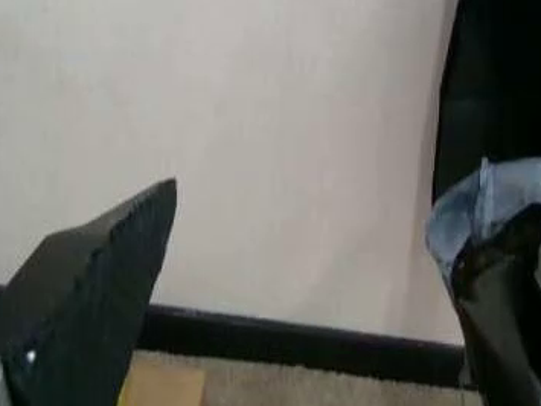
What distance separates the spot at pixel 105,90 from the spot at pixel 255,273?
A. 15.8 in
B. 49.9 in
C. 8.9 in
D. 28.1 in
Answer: C
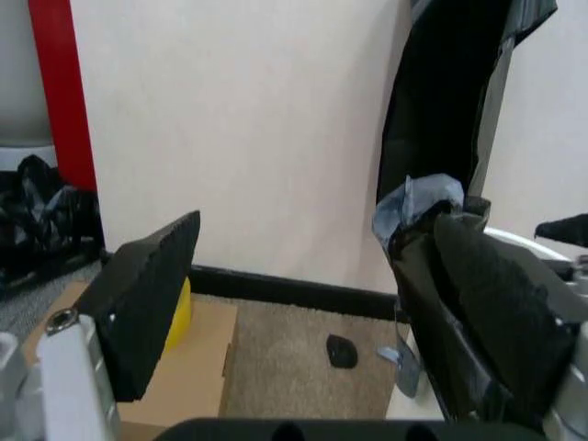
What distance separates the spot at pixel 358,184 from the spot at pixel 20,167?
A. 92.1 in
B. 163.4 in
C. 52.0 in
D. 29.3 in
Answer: D
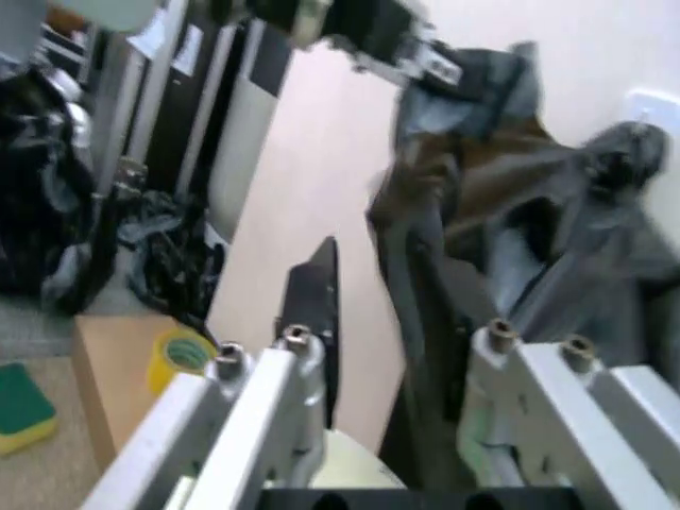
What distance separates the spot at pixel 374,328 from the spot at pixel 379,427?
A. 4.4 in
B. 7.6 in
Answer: A
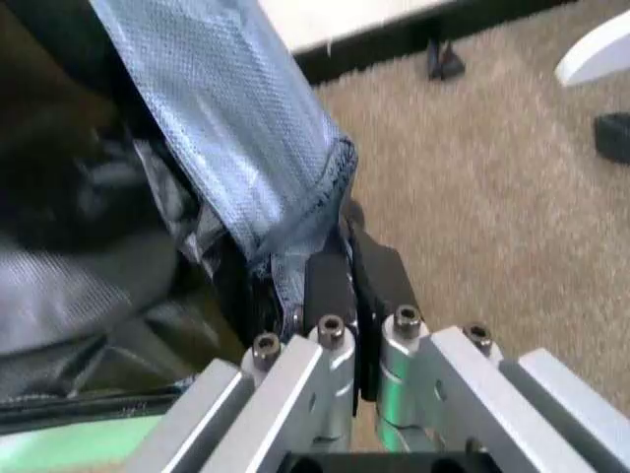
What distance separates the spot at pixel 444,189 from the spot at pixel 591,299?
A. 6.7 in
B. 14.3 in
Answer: A
